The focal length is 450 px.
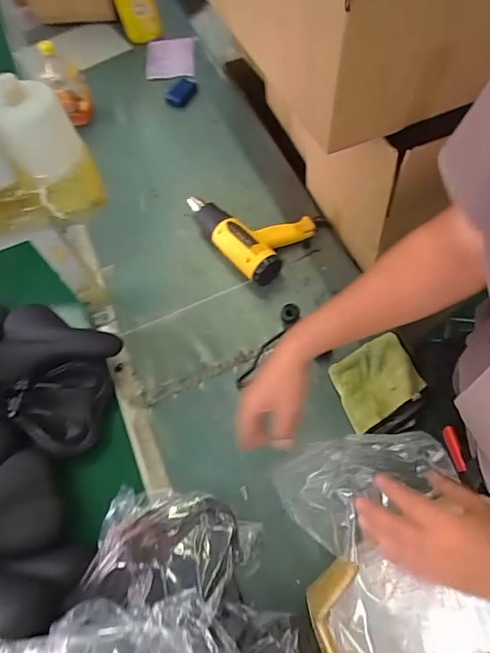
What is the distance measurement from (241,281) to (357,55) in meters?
0.54

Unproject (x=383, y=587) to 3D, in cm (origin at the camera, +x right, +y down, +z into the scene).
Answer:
(18.8, 35.0, 64.0)

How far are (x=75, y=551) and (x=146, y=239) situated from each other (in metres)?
0.59

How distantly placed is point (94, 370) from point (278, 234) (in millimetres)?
453

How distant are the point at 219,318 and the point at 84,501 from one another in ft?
1.30

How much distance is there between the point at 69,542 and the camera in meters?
0.77

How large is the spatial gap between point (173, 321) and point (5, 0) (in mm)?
1511

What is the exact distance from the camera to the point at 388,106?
0.59 metres

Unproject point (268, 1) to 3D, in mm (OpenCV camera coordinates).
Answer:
(23, -325, 424)

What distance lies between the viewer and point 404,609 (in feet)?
2.08

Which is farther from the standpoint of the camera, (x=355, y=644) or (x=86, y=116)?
(x=86, y=116)

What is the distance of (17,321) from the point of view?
881mm

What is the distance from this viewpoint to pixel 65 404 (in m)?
0.82

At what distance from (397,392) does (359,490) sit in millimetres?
213

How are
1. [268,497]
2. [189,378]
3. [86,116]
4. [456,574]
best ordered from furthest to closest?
[86,116]
[189,378]
[268,497]
[456,574]

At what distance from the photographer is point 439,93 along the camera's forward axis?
1.959ft

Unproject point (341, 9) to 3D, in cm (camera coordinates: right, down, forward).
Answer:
(11.6, -38.5, 51.2)

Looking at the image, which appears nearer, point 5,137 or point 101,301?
point 5,137

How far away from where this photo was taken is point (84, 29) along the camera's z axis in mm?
1585

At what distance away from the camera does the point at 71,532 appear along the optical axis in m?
0.78

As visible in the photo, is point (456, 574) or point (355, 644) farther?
point (355, 644)

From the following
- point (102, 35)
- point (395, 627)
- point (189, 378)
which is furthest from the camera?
point (102, 35)

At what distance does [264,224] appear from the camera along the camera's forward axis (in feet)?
3.44
